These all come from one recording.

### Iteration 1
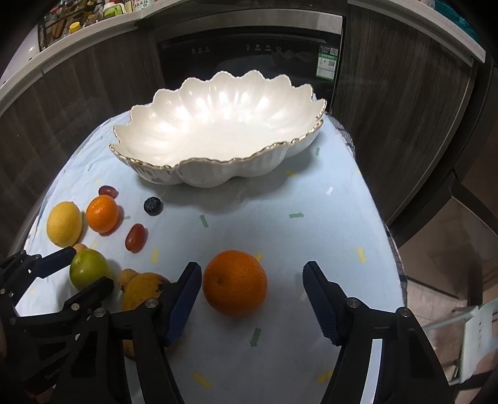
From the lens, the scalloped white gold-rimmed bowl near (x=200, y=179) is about fifteen centimetres away.
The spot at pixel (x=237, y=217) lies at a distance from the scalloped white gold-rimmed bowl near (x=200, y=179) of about five centimetres.

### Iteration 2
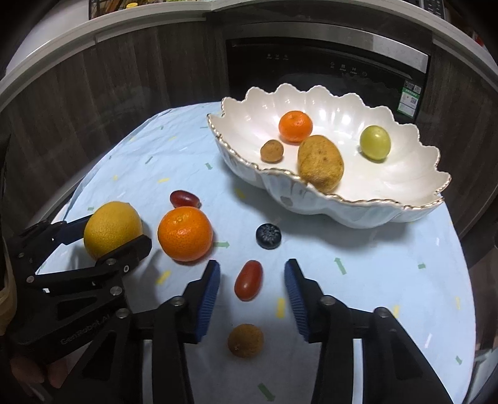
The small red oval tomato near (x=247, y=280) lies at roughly thirteen centimetres from the camera.

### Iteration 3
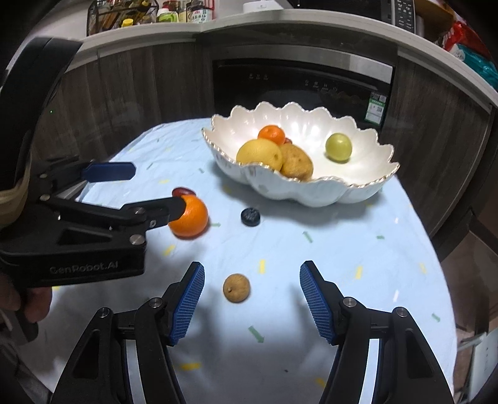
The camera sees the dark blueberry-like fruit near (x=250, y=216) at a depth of twenty centimetres.
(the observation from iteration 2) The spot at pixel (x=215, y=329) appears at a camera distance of eleven centimetres.
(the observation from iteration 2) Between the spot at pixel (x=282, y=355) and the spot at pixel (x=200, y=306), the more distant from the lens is the spot at pixel (x=282, y=355).
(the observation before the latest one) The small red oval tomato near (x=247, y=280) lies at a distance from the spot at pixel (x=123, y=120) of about fifty-four centimetres.
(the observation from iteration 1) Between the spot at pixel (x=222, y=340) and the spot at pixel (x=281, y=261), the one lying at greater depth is the spot at pixel (x=281, y=261).
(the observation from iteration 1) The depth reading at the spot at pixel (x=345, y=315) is seven centimetres.
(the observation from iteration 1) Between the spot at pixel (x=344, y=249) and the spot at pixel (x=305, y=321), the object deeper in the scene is the spot at pixel (x=344, y=249).
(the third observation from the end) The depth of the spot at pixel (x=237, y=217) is eighteen centimetres.
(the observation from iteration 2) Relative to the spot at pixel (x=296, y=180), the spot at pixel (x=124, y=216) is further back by three centimetres.
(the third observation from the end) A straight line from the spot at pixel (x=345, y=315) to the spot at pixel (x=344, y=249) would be ten centimetres long.
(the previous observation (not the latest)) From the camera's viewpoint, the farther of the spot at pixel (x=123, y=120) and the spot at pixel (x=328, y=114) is the spot at pixel (x=123, y=120).
